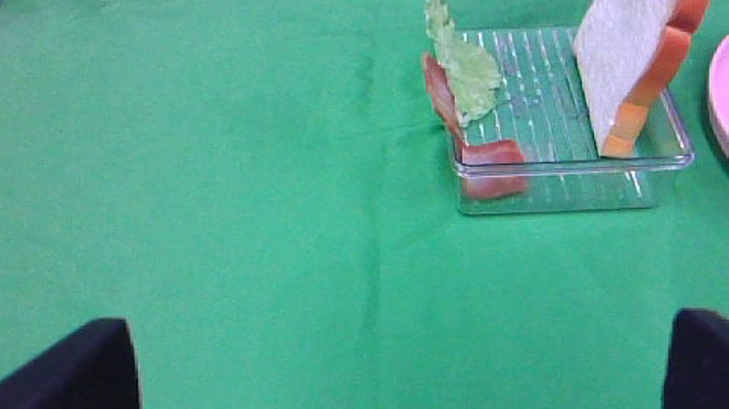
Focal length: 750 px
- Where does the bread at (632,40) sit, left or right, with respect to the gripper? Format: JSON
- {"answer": "right"}
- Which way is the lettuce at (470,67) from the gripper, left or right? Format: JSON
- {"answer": "right"}
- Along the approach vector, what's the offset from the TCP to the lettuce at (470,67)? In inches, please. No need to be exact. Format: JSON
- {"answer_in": 16}
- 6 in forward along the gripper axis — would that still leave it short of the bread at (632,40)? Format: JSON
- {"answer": true}
